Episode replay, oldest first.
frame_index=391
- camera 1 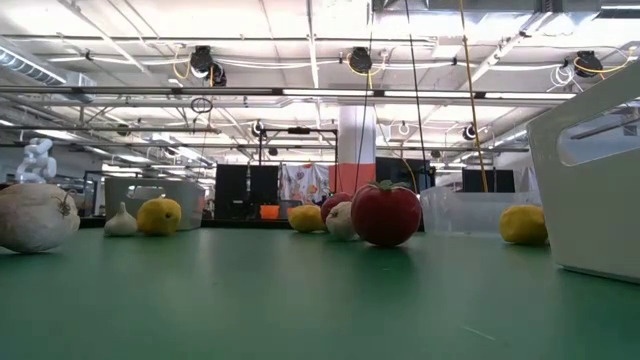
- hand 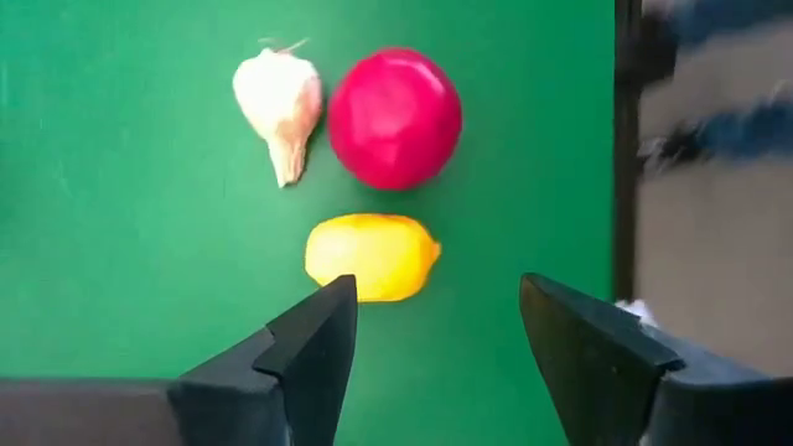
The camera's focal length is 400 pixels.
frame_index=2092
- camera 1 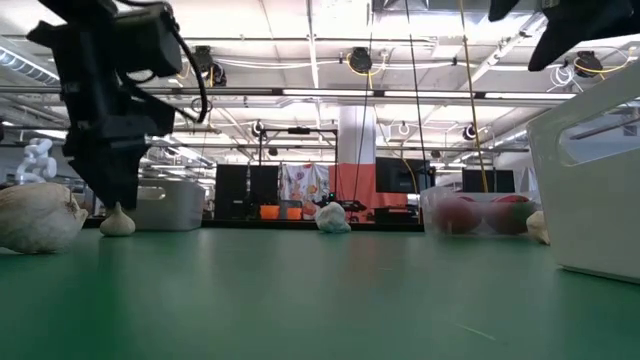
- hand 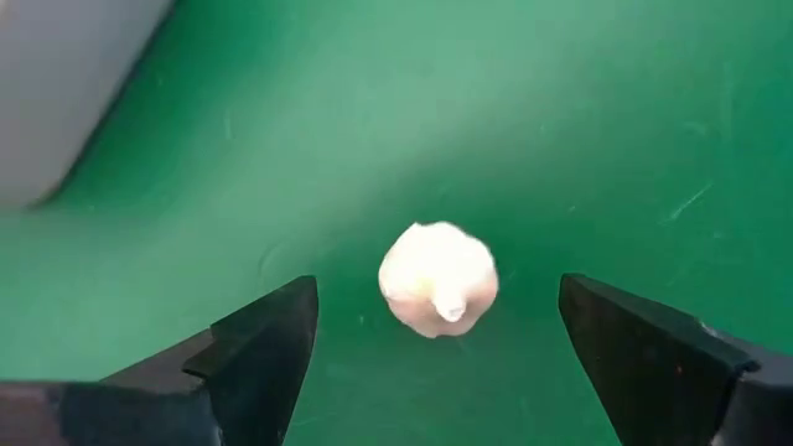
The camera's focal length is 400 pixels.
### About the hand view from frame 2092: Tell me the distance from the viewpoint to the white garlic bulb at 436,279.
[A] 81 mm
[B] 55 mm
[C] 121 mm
[C]

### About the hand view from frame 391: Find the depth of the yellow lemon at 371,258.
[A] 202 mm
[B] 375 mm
[A]

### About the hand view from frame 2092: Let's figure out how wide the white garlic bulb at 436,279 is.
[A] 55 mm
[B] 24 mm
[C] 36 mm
[C]

